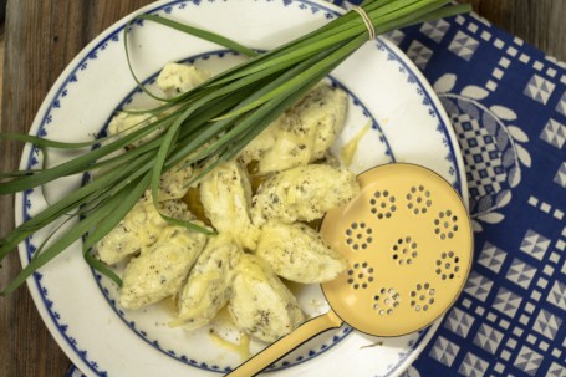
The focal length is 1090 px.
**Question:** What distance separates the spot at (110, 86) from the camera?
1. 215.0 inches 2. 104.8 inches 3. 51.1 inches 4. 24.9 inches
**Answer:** 4. 24.9 inches

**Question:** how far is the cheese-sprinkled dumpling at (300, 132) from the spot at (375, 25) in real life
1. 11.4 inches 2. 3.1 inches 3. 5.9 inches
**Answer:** 2. 3.1 inches

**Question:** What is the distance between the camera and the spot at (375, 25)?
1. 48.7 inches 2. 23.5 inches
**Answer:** 2. 23.5 inches

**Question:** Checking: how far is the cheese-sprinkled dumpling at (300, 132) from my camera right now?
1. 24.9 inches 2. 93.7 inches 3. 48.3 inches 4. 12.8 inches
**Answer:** 1. 24.9 inches

